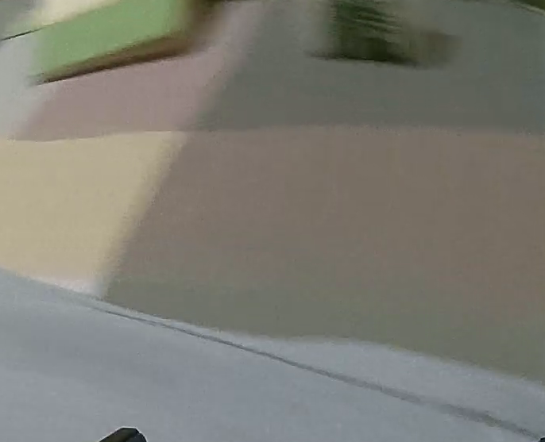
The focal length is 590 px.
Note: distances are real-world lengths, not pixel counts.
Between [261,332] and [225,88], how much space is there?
0.209 m

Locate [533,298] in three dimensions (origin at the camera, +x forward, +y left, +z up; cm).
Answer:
(24.1, -11.4, -3.2)

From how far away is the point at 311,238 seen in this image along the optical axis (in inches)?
11.66

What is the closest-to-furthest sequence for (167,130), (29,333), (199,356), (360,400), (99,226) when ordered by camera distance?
1. (360,400)
2. (199,356)
3. (29,333)
4. (99,226)
5. (167,130)

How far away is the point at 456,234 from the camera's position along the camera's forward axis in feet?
0.905

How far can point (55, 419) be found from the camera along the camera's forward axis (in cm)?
25.8

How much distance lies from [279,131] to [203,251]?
3.80 inches

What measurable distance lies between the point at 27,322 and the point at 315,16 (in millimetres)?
268

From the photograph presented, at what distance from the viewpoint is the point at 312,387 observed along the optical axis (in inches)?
9.16

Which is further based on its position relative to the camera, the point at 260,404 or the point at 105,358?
the point at 105,358

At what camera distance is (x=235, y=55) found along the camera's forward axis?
1.439ft

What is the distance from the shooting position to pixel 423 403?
0.702 feet

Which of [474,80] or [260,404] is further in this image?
[474,80]

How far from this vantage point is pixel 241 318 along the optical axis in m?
0.268

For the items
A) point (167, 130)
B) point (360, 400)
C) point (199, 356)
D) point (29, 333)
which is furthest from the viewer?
point (167, 130)

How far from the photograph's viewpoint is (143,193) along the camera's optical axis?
0.355 metres

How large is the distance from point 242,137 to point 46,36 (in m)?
0.274

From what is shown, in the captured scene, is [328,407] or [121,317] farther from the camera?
[121,317]

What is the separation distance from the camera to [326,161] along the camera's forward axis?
1.089 feet

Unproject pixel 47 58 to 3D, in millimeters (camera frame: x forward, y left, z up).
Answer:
(507, 208, 153)

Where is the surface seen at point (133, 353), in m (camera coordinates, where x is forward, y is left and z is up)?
(0.270, 0.066, -0.061)

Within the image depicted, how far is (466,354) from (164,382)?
132mm

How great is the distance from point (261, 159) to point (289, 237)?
2.66 inches
